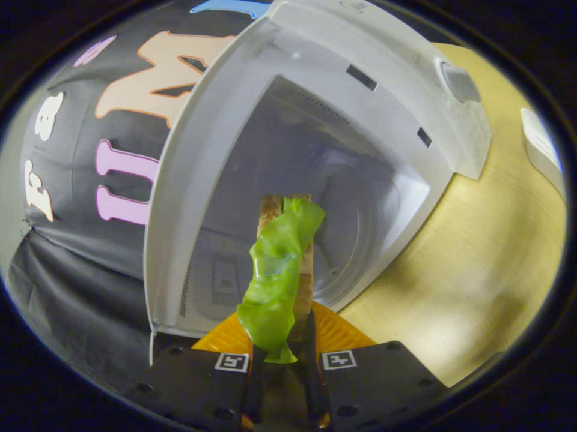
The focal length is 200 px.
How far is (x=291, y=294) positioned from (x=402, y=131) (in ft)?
0.474

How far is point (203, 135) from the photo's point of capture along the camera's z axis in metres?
0.078

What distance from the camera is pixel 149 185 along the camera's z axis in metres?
0.406

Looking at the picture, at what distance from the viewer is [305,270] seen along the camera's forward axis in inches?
4.83

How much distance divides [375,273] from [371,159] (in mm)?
168

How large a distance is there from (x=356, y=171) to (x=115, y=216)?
25.19 inches

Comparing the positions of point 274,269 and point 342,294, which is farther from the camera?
point 342,294

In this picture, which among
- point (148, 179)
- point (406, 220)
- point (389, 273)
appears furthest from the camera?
point (148, 179)

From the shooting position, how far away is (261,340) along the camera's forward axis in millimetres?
76

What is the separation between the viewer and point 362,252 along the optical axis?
212 millimetres

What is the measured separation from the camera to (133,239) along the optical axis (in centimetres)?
44.1

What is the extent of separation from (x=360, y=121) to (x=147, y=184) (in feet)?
1.694

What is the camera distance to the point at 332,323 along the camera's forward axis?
9.5cm

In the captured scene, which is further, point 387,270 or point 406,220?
point 387,270

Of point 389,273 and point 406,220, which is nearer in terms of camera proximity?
point 406,220

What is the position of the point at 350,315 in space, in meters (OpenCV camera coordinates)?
(0.092, 0.163, 0.235)

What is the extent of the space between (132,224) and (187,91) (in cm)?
45.1

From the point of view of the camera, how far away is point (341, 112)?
100 millimetres

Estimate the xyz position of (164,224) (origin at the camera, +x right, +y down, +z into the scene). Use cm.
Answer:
(-7.1, 0.5, 9.4)

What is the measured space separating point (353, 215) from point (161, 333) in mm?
296

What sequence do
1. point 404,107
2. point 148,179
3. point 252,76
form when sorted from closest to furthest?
1. point 252,76
2. point 404,107
3. point 148,179

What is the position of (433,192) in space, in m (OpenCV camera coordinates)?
(0.154, -0.029, 0.158)

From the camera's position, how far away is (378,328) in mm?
186
